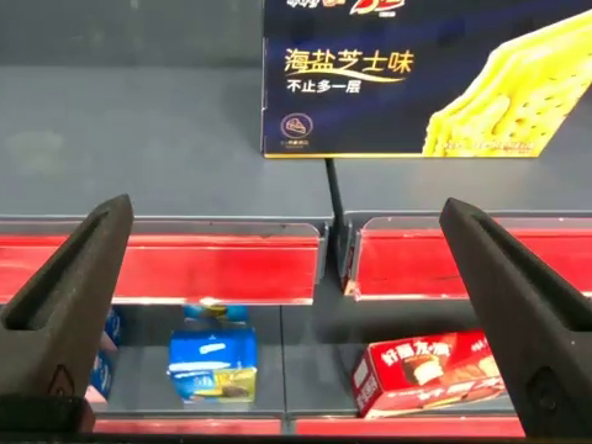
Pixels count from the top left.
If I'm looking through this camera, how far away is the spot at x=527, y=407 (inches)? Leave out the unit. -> 3.5
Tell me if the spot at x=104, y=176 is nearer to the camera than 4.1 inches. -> no
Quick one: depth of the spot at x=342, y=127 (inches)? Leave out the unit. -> 8.7
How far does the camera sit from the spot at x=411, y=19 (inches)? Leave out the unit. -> 7.0
